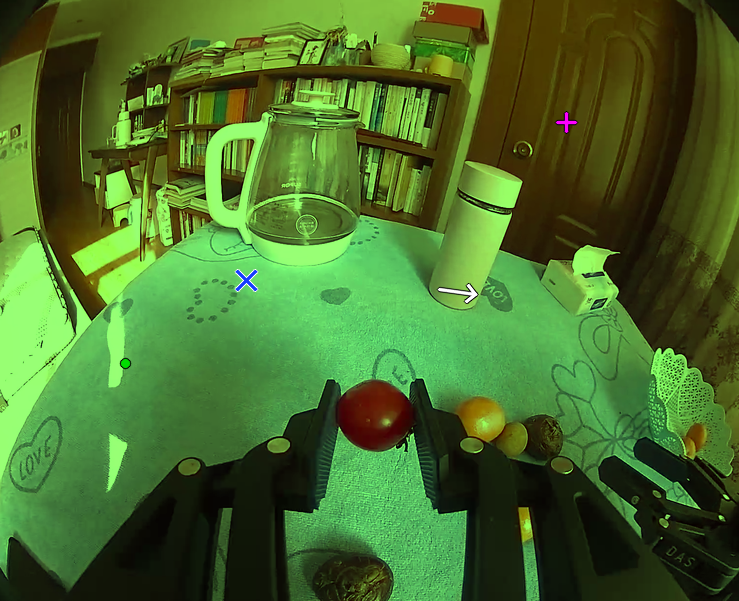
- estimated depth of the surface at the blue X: 309 mm
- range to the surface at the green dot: 189 mm
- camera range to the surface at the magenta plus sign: 798 mm
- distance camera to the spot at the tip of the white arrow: 340 mm
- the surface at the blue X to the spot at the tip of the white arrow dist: 260 mm
